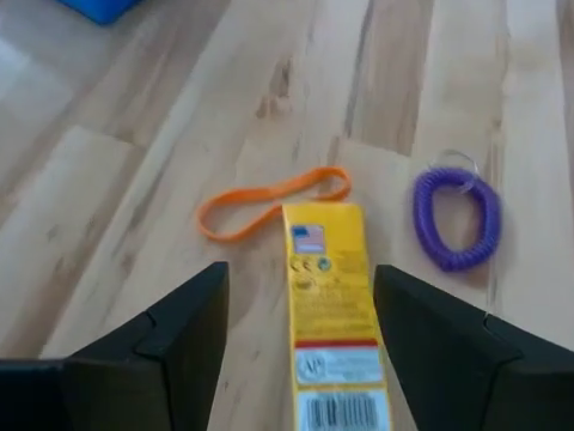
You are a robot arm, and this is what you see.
Estimate the distance between the camera and point (373, 364).
149 millimeters
Which is further into the scene, point (257, 151) or point (195, 388)?
point (257, 151)
Camera-wise, point (187, 344) or point (236, 82), which is closer?
point (187, 344)
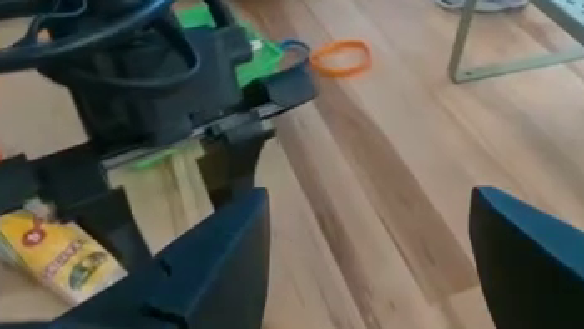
Estimate the distance between the camera and point (559, 263).
72 millimeters
Which is further into the scene, point (399, 147) or point (132, 298)?
point (399, 147)
Camera-wise, point (306, 131) or point (491, 42), which is closer?
point (306, 131)
